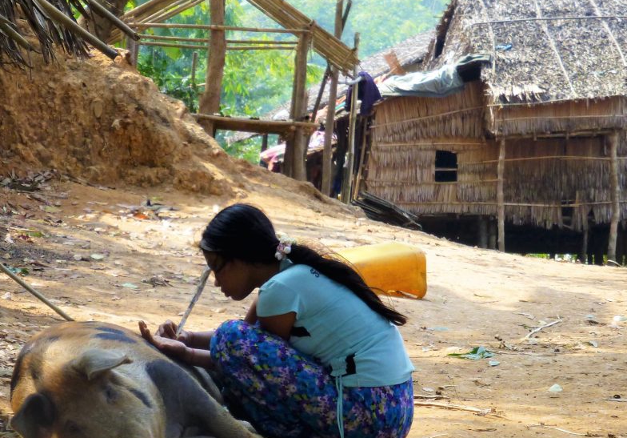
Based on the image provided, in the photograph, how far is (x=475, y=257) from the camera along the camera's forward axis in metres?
13.5

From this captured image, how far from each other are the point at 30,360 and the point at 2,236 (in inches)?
218

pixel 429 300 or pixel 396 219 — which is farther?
pixel 396 219

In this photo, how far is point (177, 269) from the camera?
9.58 metres

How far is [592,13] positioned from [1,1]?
20719mm

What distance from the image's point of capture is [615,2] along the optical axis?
23.0m

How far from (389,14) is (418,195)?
1866 inches

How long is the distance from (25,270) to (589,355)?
198 inches

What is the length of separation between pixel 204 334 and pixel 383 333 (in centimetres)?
95

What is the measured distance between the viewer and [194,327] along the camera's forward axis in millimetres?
7323

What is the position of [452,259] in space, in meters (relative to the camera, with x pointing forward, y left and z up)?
(12.66, -1.96, -0.58)

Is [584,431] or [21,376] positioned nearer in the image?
[21,376]

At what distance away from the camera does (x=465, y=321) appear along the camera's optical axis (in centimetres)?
907

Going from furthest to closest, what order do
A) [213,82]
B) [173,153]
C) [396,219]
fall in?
[396,219] → [213,82] → [173,153]

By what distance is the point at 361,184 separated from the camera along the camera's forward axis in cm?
2341

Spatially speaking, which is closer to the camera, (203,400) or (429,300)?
(203,400)

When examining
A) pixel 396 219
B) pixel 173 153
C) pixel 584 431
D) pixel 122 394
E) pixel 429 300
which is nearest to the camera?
pixel 122 394

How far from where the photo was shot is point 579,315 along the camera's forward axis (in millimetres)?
9720

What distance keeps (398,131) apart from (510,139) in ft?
9.29

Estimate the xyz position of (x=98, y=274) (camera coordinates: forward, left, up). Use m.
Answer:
(8.60, 2.08, -0.53)

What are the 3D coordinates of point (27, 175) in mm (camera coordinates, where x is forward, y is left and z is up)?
(12243, 3930, 594)

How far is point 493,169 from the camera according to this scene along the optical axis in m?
22.1

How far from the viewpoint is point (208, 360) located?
4189 mm
